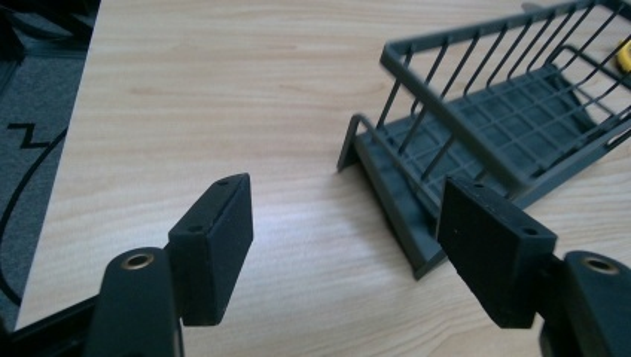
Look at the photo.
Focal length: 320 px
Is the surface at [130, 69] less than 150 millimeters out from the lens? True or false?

false

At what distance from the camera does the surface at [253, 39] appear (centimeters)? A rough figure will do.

32 centimeters

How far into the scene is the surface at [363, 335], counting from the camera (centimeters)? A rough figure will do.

18 centimeters

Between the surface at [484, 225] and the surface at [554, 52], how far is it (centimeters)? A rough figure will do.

31 centimeters

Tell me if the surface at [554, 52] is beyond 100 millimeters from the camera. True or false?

true

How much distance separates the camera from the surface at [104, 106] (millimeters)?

241 millimeters

